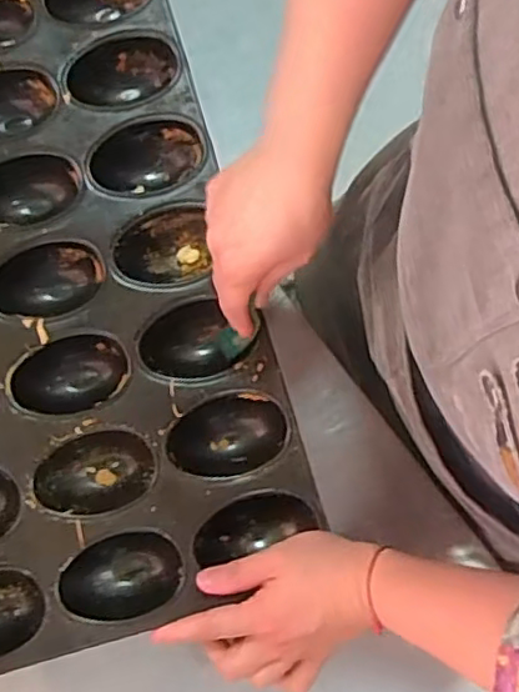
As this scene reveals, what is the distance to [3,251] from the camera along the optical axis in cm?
51.8

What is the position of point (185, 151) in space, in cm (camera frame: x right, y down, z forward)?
(-6.3, -16.1, 57.4)

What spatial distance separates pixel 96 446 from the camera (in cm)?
53.9

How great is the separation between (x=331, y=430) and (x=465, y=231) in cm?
34.0

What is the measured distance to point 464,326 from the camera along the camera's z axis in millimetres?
277

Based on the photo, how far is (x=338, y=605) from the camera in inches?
18.36

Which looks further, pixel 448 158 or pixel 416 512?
pixel 416 512

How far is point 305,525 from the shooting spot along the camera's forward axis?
0.537 metres

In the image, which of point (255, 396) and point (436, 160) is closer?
point (436, 160)

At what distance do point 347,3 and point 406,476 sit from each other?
36.7 centimetres

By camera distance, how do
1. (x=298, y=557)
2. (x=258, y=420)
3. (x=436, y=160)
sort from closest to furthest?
(x=436, y=160), (x=298, y=557), (x=258, y=420)

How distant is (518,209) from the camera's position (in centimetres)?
21.6

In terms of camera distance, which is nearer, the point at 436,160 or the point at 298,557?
the point at 436,160

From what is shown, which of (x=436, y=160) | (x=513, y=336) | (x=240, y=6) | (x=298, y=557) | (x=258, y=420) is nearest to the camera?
(x=513, y=336)

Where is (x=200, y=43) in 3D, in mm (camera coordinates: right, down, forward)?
(-132, -646, 1482)

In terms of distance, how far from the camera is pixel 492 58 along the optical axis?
0.219 metres

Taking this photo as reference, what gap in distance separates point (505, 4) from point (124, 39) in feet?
1.371

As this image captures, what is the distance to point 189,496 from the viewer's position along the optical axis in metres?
0.511

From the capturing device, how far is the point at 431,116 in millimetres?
264

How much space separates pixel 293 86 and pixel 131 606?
37.2cm

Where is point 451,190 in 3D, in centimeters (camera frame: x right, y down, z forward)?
(6.6, -5.5, 25.3)

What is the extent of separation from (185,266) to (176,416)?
12.9 centimetres

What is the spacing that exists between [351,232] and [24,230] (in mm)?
286
